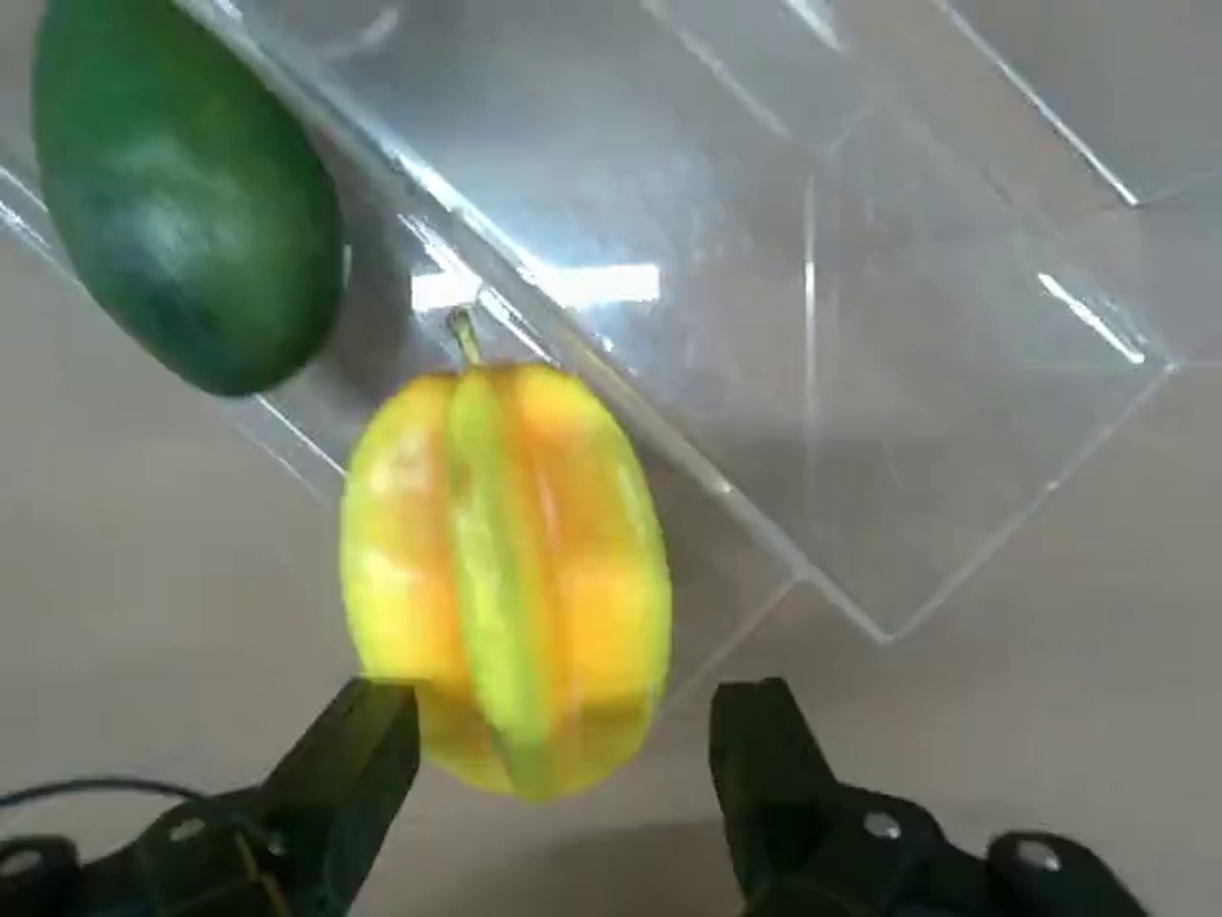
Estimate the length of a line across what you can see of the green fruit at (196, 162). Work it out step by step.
True size ~ 5.6 cm
Opposite edges: (79, 274), (270, 93)
Apparent size = sqrt((270 - 79)**2 + (274 - 93)**2) = 263 px
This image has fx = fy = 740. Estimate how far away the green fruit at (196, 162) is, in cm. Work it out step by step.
Distance from the camera = focal length * true size / apparent size = 740 * 5.6 / 263 = 15.8 cm
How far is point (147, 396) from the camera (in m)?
0.234
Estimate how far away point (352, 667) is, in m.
0.245
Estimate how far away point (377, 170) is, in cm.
22.3
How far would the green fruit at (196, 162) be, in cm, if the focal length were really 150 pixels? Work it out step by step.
Distance from the camera = focal length * true size / apparent size = 150 * 5.6 / 263 = 3.2 cm
